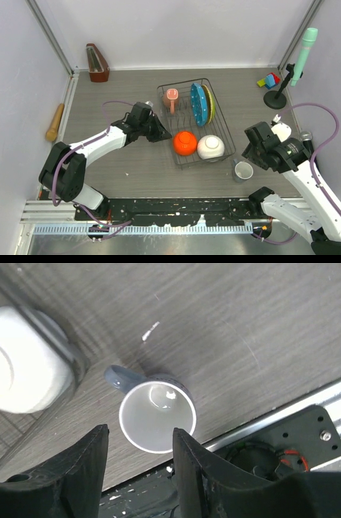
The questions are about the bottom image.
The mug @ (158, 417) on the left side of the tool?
No
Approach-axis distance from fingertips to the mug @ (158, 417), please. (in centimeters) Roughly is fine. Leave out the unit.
9
